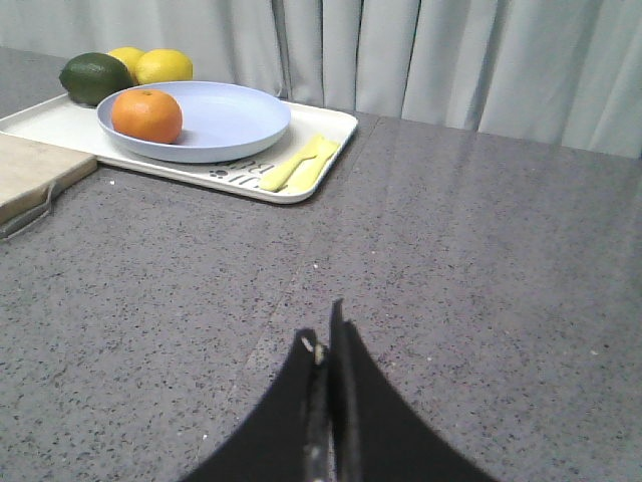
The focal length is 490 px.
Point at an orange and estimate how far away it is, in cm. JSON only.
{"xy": [145, 114], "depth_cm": 51.7}
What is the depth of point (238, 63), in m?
0.782
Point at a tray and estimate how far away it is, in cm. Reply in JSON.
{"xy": [58, 123], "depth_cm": 60.0}
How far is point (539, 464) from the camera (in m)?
0.276
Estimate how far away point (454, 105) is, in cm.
72.0
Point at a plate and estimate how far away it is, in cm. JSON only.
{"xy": [233, 121], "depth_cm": 66.1}
